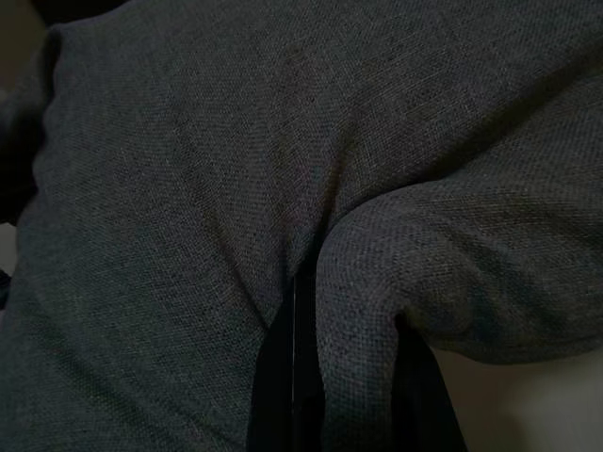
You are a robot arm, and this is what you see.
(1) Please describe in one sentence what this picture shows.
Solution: The picture is a dim close-up of a dark grey woven cloth that is bunched into folds around the dark tips of a gripper, with a paler surface visible at the lower right.
(2) Which lies at a shorter distance from the camera: the spot at pixel <74, 109> or the spot at pixel <354, 394>?
Solution: The spot at pixel <354, 394>
(3) Where along the depth axis is the spot at pixel <260, 340>, counting from the camera, in inches?
Solution: 3.7 inches
(4) distance from camera to the spot at pixel <125, 395>, in inches?
Solution: 3.9 inches
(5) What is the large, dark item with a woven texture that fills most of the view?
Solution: It is a piece of grey fabric.
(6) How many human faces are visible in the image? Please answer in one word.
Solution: Zero
(7) Between the spot at pixel <125, 395> and the grey cloth @ <377, 273>, what's the distance, in inches?
Solution: 3.0 inches
